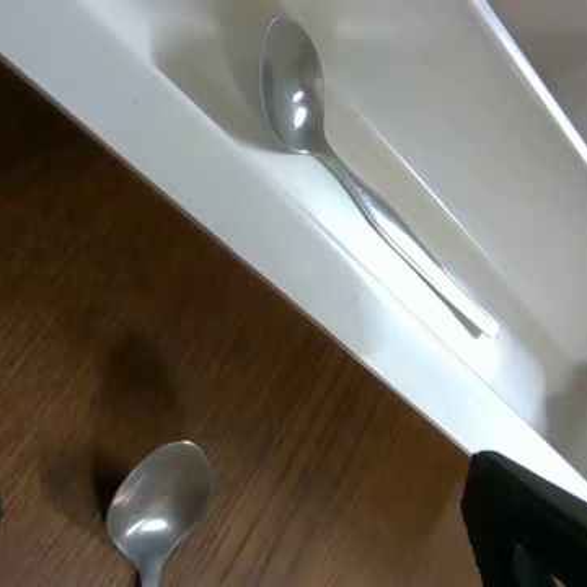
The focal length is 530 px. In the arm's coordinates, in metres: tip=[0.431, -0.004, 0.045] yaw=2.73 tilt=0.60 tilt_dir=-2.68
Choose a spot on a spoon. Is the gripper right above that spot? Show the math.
Spoon: at (162, 496)
Spot straight below the gripper: (148, 412)
Gap right in the image ≈ 0.002 m
Gap up in the image ≈ -0.023 m
Image right, in the arm's axes = (cos(yaw), sin(yaw)) = (cos(2.73), sin(2.73)) = (-0.916, 0.400)
Image up, in the arm's axes = (-sin(yaw), cos(yaw)) = (-0.400, -0.916)
Move = gap right · image right + gap up · image up = 0.002 · (-0.916, 0.400) + (-0.023) · (-0.400, -0.916) = (0.007, 0.022) m
New position = tip + move = (0.431, -0.004) + (0.007, 0.022) = (0.438, 0.018) m
Distance to move = √(0.007² + 0.022²) = 0.023 m
Lined up (within 0.02 m)? 0.023 ≥ 0.02, so no
